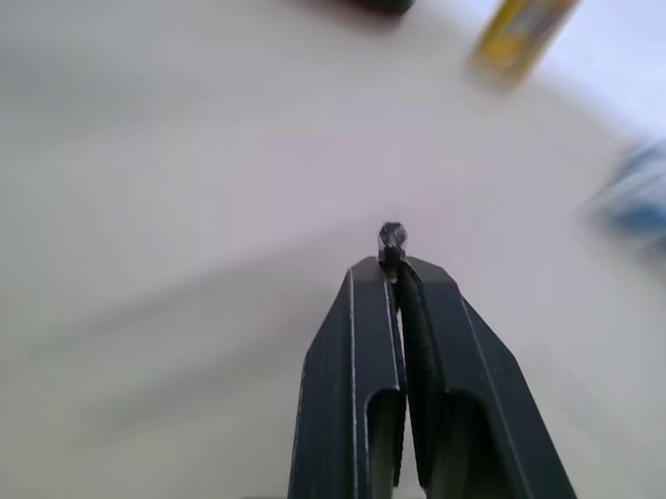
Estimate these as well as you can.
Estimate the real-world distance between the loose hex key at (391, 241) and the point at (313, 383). 1.7 in
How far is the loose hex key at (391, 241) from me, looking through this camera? 3.7 in
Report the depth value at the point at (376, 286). 3.2 in
